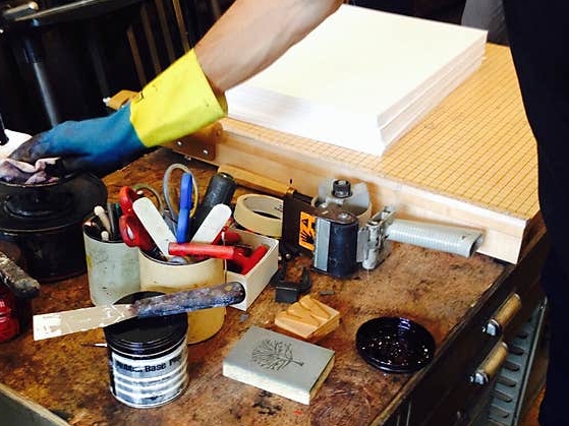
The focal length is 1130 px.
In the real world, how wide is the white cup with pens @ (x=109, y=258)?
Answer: 0.06 m
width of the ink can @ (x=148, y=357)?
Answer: 0.09 m
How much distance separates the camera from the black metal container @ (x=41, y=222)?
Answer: 1.39 m
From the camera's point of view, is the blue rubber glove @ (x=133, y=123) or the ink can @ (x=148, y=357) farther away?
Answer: the blue rubber glove
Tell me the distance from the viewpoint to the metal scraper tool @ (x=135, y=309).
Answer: 1.23 m
